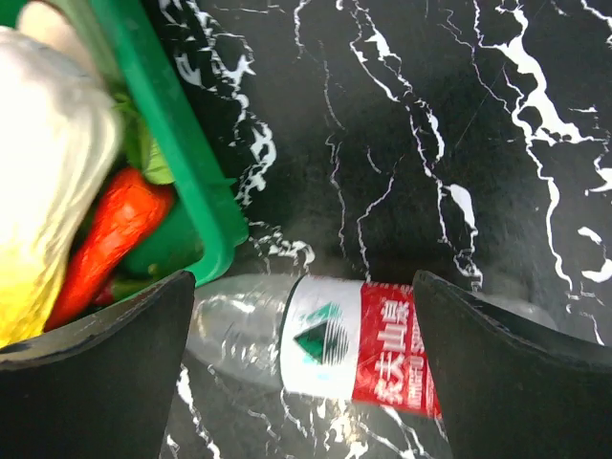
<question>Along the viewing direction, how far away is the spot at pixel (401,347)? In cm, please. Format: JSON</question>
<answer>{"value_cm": 17.3}</answer>
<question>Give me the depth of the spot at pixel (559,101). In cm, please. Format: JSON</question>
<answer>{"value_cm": 18.9}</answer>
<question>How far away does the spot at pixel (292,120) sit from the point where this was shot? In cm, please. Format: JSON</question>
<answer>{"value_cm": 23.3}</answer>
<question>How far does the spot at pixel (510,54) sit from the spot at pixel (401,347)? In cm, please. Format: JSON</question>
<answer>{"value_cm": 16.0}</answer>
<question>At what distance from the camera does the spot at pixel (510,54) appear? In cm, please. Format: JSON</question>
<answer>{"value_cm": 19.3}</answer>
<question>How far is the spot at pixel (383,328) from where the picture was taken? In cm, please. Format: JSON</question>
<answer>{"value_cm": 17.8}</answer>
